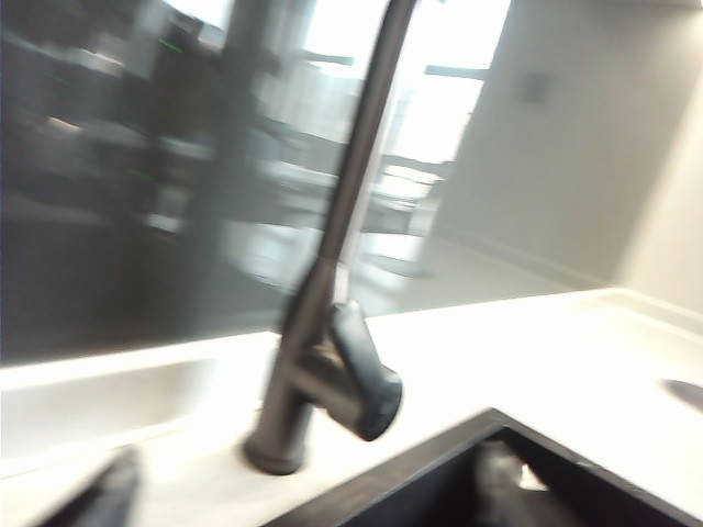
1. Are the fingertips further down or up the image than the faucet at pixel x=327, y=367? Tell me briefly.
In the image, the fingertips appear further down.
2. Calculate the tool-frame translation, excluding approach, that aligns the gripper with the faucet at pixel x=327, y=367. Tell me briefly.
You'd move 1.2 cm to the left and 11.5 cm down.
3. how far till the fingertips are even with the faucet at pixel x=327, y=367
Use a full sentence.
In the gripper's forward direction, the gap from the tips to the faucet at pixel x=327, y=367 measures 16.2 cm.
